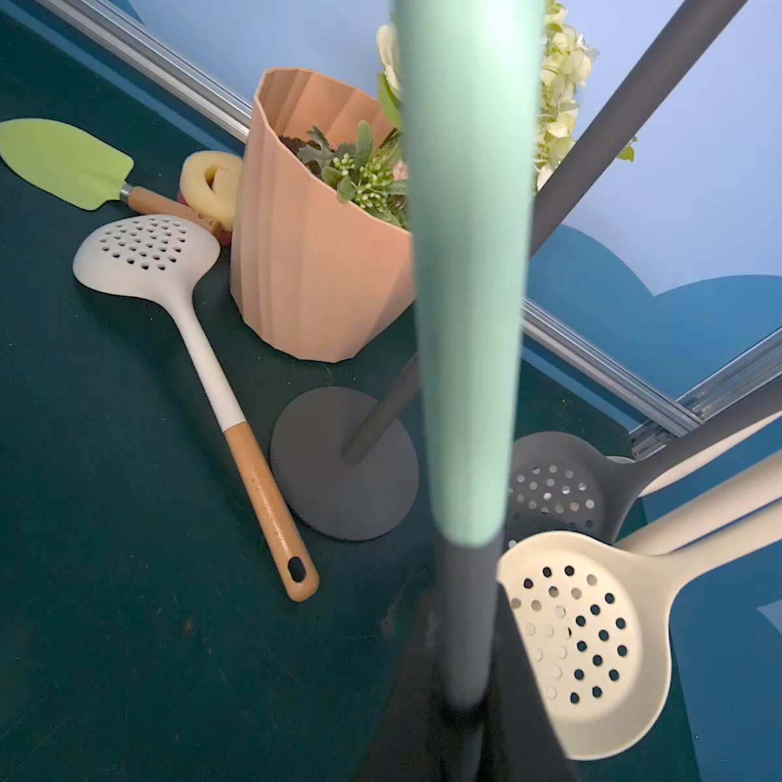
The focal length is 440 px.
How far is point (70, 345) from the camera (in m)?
0.326
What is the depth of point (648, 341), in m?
0.608
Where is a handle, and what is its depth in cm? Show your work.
Position in the image: (293, 560)
Endpoints: (232, 426), (308, 597)
Span in pixels = sqrt((308 - 232)**2 + (597 - 426)**2) = 187 px
True span ~ 12.6 cm
Depth = focal length * true span / span in pixels = 440 * 12.6 / 187 = 29.6 cm
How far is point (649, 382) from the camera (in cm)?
64.5
